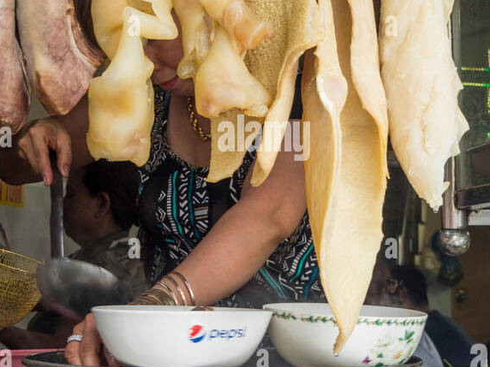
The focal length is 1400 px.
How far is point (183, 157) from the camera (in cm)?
193.2
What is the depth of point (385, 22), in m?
1.456
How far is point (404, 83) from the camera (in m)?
1.428
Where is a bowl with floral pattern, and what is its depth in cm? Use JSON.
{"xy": [362, 343], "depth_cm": 147.2}
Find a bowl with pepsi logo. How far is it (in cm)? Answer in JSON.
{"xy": [180, 335], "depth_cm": 139.2}
